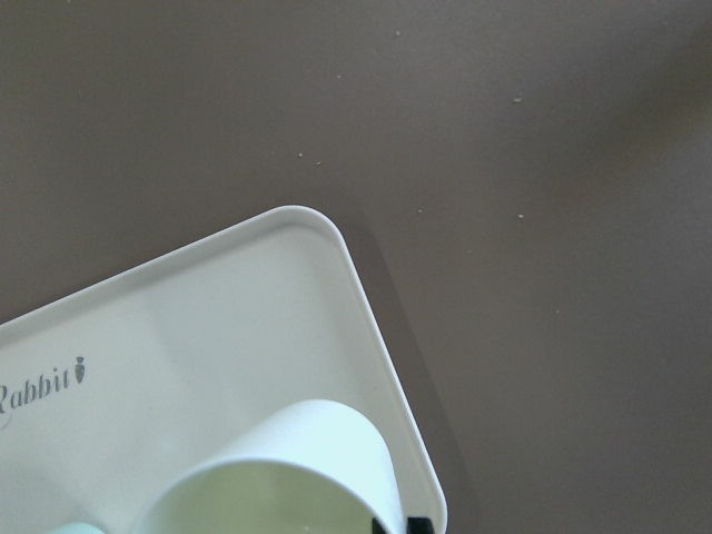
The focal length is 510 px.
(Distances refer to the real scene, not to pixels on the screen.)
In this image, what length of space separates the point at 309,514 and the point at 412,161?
19.9 cm

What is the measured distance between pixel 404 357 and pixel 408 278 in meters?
0.05

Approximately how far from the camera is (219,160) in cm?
32.9

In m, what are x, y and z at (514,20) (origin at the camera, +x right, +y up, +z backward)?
(0.093, 0.146, -0.305)

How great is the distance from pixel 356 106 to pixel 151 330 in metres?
0.19

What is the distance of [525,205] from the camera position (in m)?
0.30

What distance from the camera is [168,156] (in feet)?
1.10

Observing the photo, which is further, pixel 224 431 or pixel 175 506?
pixel 224 431

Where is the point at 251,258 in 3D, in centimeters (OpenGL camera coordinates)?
(-6.6, 0.4, -32.1)

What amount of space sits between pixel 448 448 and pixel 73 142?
31.2 cm

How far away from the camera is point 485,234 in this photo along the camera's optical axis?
30.1 cm

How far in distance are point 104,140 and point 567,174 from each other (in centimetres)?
29.5

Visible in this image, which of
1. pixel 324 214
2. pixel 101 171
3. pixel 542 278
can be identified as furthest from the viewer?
pixel 101 171

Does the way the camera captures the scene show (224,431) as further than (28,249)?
No

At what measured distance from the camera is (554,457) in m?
0.29

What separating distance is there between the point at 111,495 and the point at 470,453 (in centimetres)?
22.6

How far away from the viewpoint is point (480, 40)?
0.31 meters

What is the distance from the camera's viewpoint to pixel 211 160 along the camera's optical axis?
1.083ft

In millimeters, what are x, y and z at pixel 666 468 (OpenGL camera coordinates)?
(169, -111, -280)

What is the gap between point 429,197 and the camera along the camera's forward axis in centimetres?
30.7

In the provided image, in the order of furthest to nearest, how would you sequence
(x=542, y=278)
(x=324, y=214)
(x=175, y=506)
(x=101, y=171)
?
(x=101, y=171)
(x=324, y=214)
(x=542, y=278)
(x=175, y=506)

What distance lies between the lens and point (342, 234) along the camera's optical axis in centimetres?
31.5

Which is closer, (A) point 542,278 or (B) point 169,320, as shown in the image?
(A) point 542,278
